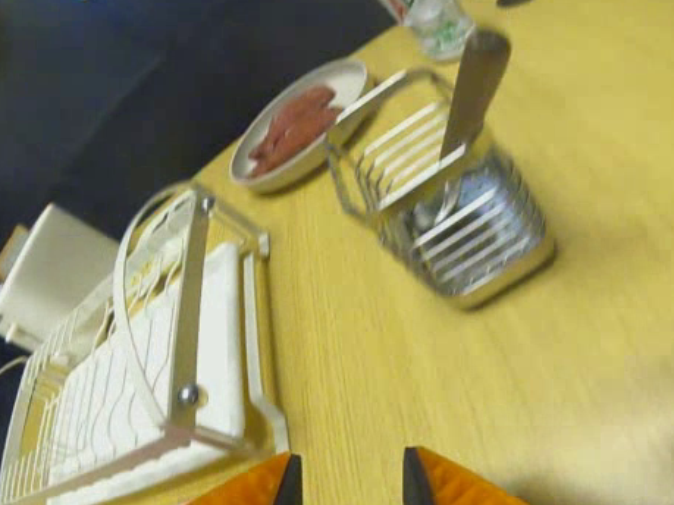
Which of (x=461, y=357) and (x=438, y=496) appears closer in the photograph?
(x=438, y=496)

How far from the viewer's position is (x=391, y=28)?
0.65 meters

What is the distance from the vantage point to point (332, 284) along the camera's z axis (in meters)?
0.34

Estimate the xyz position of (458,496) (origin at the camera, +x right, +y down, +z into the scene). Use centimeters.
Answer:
(3.1, 7.2, 10.6)

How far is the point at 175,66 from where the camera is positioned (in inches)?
26.32

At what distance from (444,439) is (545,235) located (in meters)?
0.12

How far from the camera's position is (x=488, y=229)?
0.21 m

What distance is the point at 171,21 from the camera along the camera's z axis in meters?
0.62

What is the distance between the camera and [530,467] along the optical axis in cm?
17.3

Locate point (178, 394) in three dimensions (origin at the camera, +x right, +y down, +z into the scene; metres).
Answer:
(-0.082, 0.082, 0.228)

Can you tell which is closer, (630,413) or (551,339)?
(630,413)

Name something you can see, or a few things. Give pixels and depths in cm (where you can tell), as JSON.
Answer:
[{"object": "small white dish", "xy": [297, 125], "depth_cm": 52.5}, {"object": "white dish rack", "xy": [135, 360], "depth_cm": 23.0}, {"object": "wire basket", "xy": [453, 204]}, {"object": "spoon", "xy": [470, 102]}]

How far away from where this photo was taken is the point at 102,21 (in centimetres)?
60.3

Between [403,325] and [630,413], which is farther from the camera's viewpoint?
[403,325]

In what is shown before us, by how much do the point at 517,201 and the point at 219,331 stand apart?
0.25 metres

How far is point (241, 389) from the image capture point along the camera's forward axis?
304mm

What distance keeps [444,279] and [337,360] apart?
0.341 ft

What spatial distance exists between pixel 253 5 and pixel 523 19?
40.8 cm
